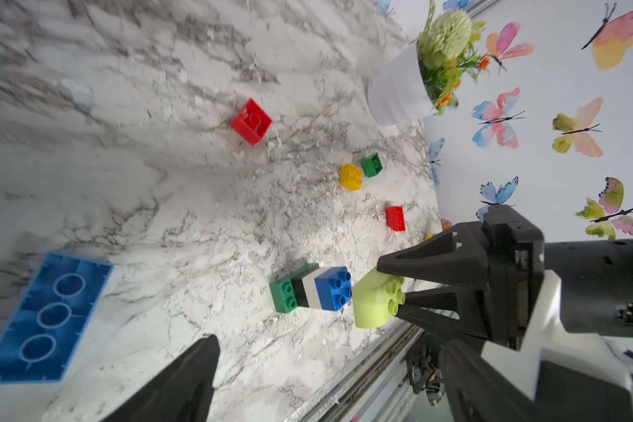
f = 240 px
the blue oblong brick @ (47,316) from gripper fingertips ... 17 centimetres
